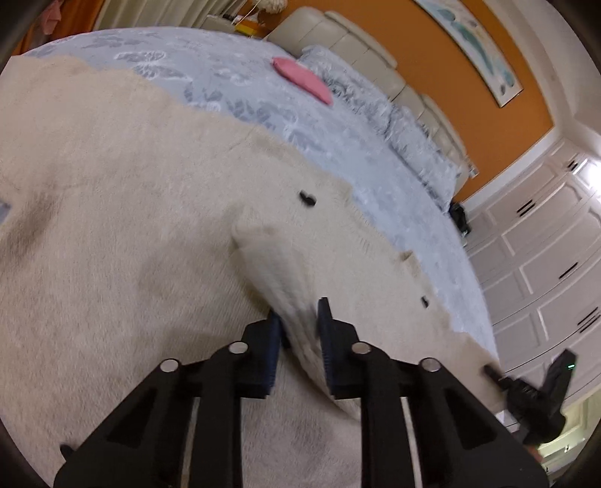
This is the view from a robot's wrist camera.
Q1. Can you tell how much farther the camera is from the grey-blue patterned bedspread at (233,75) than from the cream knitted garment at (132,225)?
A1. 222 mm

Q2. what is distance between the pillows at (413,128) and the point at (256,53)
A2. 990 mm

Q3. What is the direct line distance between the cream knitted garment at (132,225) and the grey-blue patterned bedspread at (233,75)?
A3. 375 mm

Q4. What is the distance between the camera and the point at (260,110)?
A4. 306 mm

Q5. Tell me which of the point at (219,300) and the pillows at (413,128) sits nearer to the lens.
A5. the point at (219,300)

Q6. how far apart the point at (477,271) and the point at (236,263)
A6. 2212 mm

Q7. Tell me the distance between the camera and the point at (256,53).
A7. 576 mm

